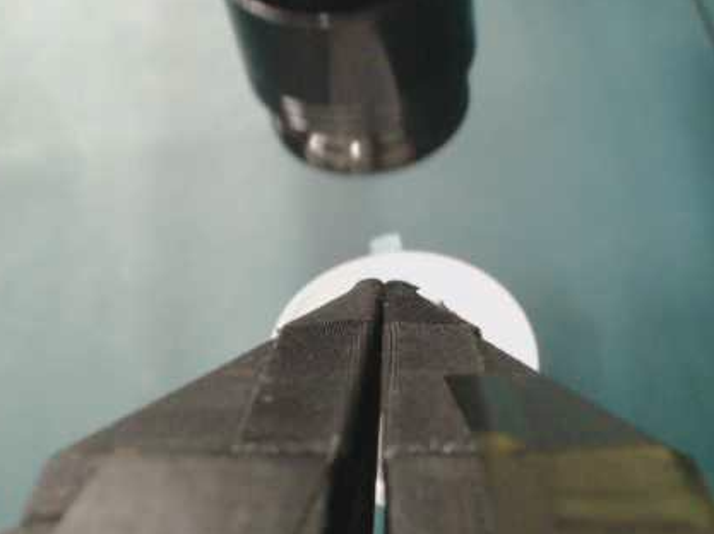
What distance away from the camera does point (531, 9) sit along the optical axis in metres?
0.486

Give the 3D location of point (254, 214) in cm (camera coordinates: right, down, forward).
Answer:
(-4.1, -2.1, 44.1)

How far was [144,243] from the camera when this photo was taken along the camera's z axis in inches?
17.36

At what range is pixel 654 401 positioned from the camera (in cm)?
36.4

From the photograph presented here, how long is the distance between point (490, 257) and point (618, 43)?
12.7 centimetres

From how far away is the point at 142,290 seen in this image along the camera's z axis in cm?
42.7

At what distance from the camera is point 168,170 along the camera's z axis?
1.518 ft

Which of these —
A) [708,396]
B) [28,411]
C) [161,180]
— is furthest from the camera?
[161,180]

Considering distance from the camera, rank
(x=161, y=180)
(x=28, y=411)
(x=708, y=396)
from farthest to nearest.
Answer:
(x=161, y=180), (x=28, y=411), (x=708, y=396)

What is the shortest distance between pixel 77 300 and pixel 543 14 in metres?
0.237

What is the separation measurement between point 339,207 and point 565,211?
9.0cm

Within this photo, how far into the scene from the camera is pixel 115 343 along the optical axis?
16.33 inches

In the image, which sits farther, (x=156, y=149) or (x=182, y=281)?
(x=156, y=149)

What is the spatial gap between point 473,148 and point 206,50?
140 millimetres

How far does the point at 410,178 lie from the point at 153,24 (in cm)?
16.3

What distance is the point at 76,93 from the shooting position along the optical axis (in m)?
0.499

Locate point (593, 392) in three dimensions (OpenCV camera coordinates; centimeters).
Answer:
(8.2, 4.4, 36.9)

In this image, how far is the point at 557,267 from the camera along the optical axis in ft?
1.320

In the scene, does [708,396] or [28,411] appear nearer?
[708,396]

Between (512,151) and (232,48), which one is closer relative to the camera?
(512,151)

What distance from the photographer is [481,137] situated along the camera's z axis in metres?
0.446

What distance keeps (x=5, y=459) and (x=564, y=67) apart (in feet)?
0.902

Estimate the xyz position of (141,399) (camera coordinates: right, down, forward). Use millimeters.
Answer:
(-79, 49, 397)
